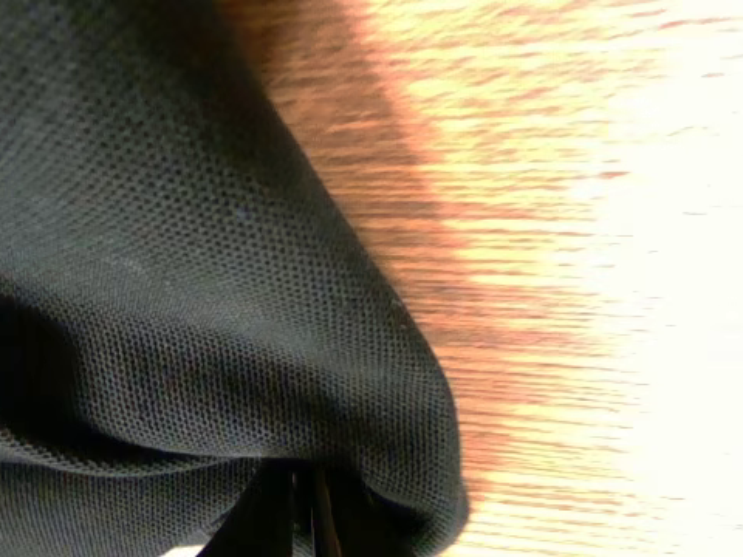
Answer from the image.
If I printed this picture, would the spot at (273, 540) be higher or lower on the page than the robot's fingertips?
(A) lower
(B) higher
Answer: (A)
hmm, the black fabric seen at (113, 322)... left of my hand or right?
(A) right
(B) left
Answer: (B)
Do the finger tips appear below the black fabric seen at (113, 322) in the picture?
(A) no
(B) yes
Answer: (B)
